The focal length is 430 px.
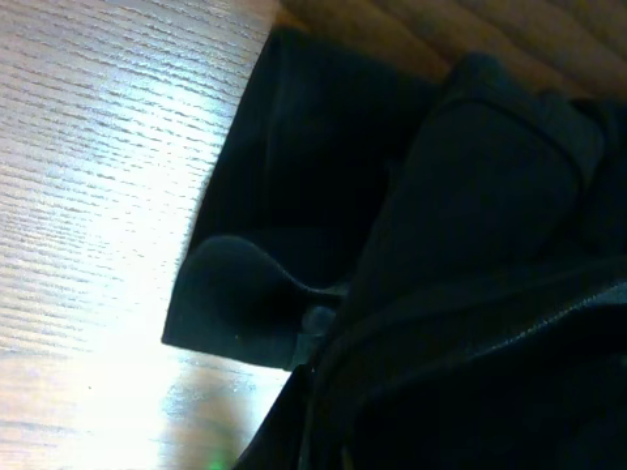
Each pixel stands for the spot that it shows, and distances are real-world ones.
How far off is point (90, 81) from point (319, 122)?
0.263ft

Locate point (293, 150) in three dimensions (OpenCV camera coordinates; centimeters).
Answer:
(-0.8, -3.2, 16.1)

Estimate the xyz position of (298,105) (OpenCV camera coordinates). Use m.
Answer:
(-0.005, -0.046, 0.152)

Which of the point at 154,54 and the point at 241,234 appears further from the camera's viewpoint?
the point at 241,234

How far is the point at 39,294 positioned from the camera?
0.637 ft

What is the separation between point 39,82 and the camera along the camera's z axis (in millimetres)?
144

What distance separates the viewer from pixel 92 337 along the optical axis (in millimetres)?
213

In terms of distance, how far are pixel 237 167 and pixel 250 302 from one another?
0.068 meters

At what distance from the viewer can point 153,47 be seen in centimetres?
14.1

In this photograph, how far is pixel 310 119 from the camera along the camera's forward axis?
155mm

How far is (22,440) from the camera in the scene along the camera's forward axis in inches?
10.05

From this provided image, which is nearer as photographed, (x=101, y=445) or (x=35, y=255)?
(x=35, y=255)

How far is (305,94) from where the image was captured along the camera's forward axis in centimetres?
15.0

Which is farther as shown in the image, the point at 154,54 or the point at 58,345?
the point at 58,345

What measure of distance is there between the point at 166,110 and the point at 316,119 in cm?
5.4

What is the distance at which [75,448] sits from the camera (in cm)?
26.6

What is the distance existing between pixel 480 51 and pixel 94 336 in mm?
216

